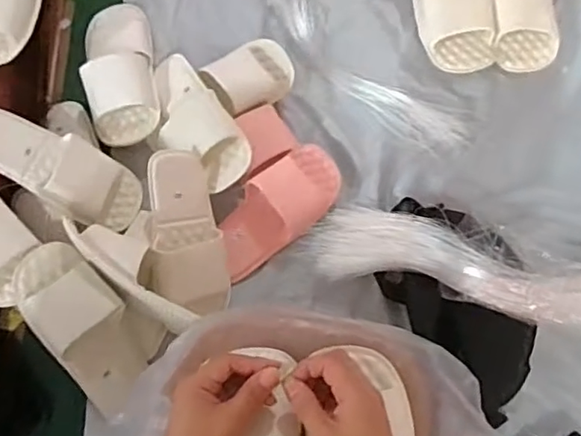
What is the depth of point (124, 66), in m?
0.836
